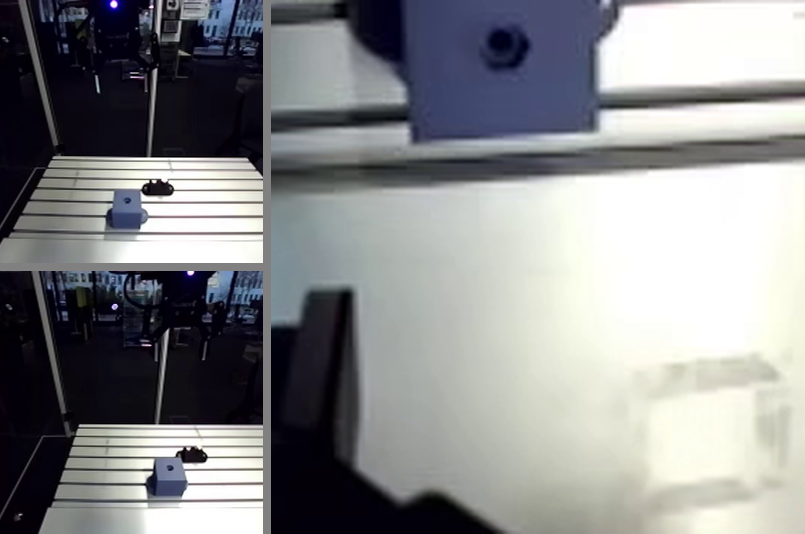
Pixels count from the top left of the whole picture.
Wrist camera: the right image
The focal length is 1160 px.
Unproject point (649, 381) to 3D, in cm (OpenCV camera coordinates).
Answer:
(5.7, 5.9, 58.9)

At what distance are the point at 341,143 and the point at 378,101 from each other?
26 mm

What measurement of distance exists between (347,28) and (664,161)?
15.8 centimetres

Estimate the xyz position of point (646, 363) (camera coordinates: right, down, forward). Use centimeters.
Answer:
(5.5, 4.9, 58.3)

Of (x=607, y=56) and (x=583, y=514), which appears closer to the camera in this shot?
(x=607, y=56)

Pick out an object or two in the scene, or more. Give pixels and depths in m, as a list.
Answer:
- blue block (502,31): 0.442 m

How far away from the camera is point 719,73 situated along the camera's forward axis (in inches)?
20.68

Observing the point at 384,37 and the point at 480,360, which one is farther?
the point at 480,360

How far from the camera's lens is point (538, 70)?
439mm

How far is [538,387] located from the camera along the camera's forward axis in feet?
1.902

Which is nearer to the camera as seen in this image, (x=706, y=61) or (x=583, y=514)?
(x=706, y=61)

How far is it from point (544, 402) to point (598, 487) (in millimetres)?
66

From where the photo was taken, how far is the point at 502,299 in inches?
21.75

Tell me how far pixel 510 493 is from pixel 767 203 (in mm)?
211

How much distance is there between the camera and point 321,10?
0.492 m

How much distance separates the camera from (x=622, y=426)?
59.9 cm

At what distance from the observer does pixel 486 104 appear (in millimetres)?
442

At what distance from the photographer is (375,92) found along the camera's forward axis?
507 millimetres
